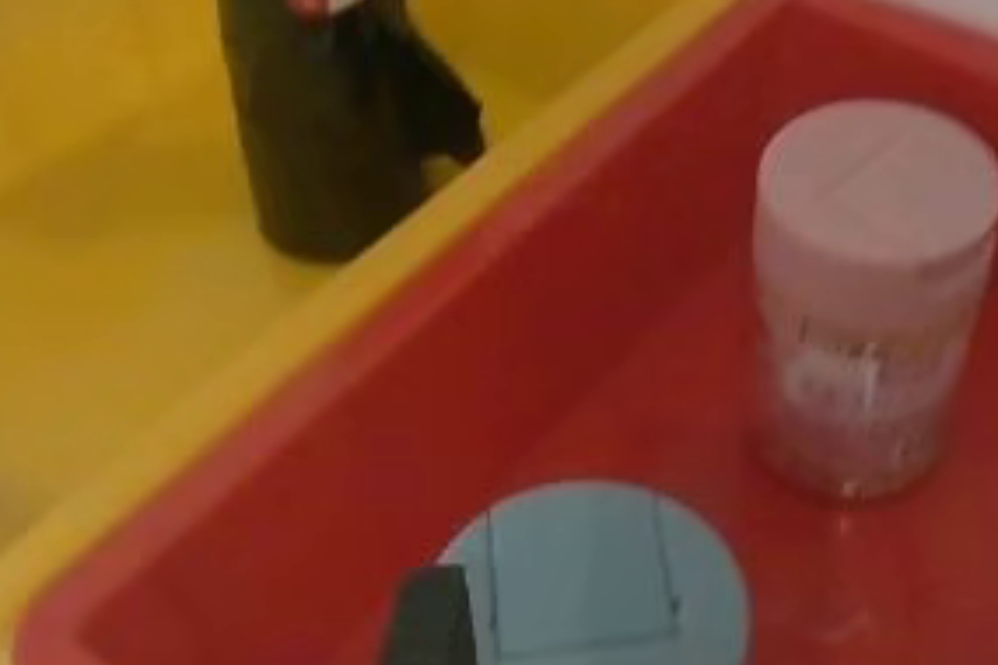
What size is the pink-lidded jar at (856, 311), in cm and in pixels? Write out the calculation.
Actual size ≈ 8.9 cm
Opposite edges: (823, 491), (896, 103)
Size in pixels = √((896 - 823)² + (491 - 103)²) = 395 px
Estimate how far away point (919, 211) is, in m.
0.27
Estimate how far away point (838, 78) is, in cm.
34.9
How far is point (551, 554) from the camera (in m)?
0.21
